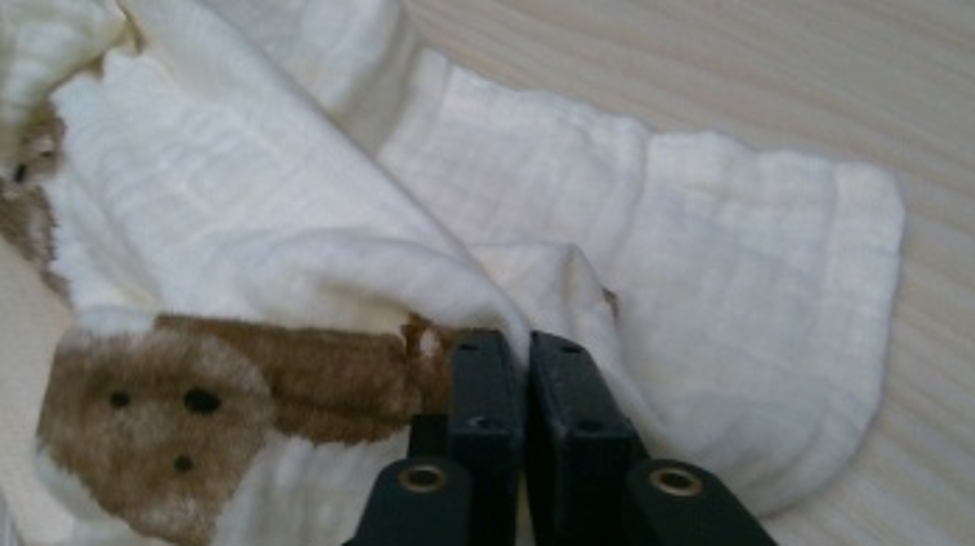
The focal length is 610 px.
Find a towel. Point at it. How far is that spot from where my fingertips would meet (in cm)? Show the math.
Where the fingertips would meet: at (500, 382), depth ≈ 11.2 cm
Towel: at (267, 183), depth ≈ 12.2 cm
Ahead = object depth - fingertip depth = 12.2 - 11.2 = 1.0 cm
Right of the fingertips ≈ -4.6 cm
Down from the fingertips ≈ -3.9 cm
Distance = √(ahead² + right² + down²) = √(1.0² + (-4.6)² + (-3.9)²) = 6.1 cm
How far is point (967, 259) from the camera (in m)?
0.136
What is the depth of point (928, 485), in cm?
11.4
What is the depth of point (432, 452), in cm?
8.1
